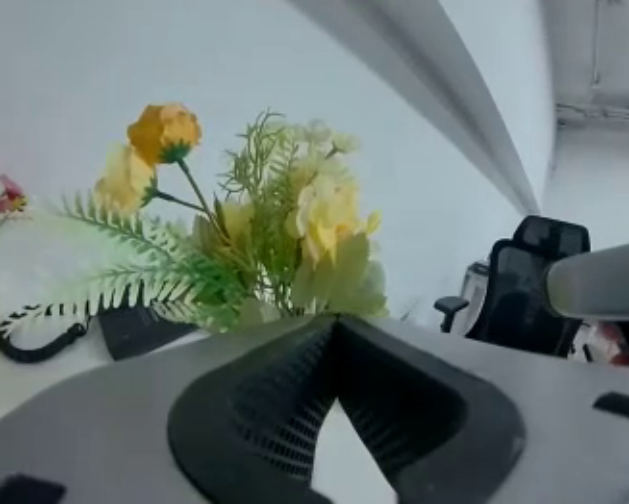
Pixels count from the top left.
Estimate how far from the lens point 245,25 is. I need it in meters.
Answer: 0.366 m
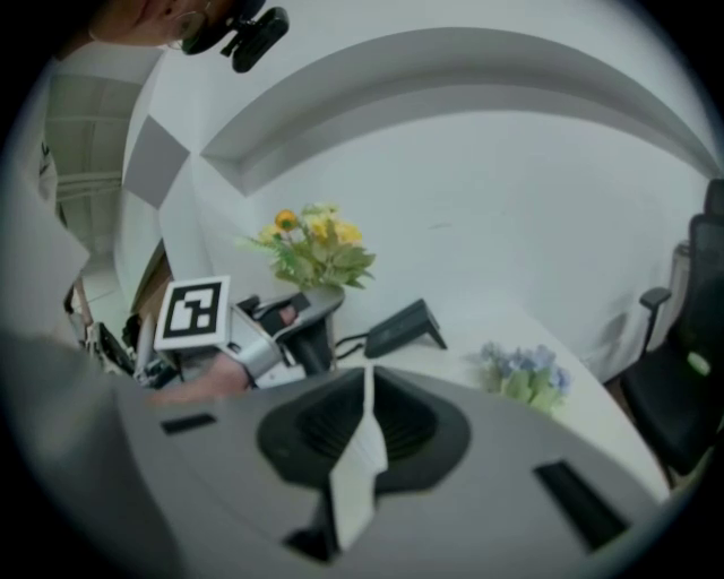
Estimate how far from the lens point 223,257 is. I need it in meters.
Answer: 0.408 m
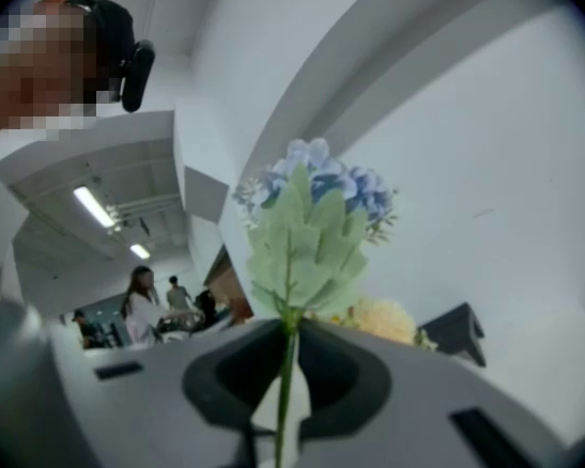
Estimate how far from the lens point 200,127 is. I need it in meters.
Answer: 0.586 m
